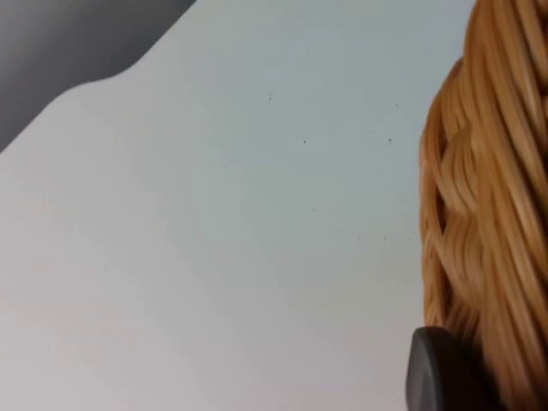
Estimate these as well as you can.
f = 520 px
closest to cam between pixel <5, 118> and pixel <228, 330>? pixel <228, 330>
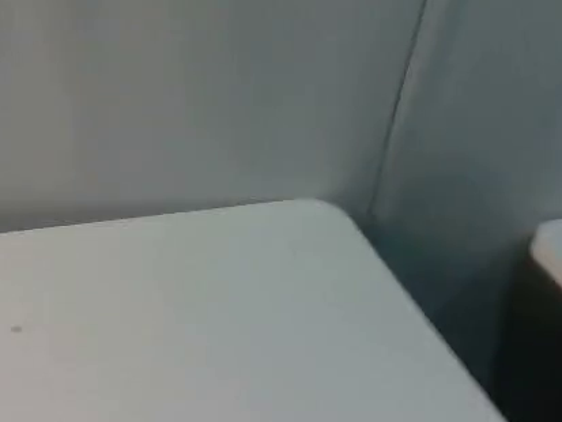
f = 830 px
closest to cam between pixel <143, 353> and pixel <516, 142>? pixel <143, 353>
